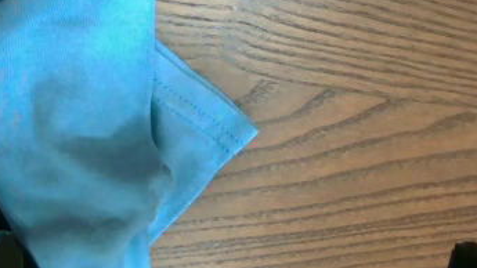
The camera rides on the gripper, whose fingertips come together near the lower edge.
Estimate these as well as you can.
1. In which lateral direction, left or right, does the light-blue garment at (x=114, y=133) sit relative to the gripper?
Left.
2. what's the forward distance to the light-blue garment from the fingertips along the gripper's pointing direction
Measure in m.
Approx. 0.071 m.
